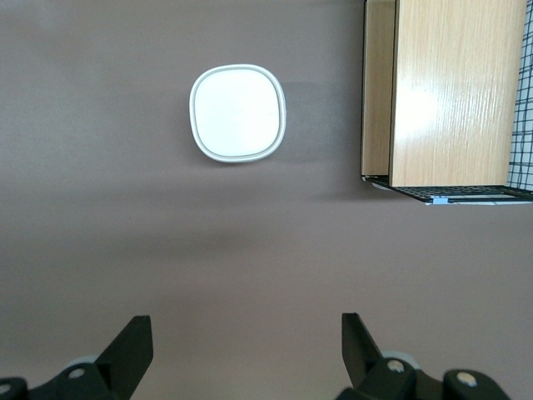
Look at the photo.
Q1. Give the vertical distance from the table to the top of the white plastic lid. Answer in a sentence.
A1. Its top is 13.9 cm up.

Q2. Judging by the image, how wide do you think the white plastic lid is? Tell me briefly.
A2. About 13.0 cm, judging by the image.

